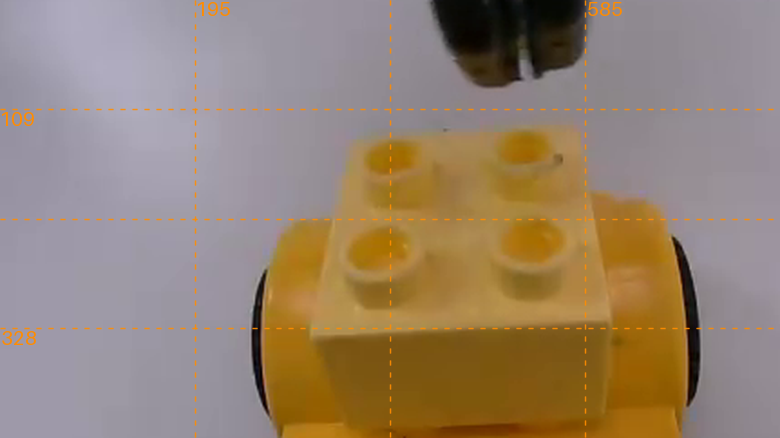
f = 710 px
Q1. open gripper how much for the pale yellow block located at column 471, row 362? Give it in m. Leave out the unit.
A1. 0.033

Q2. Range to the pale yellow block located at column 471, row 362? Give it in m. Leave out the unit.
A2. 0.082

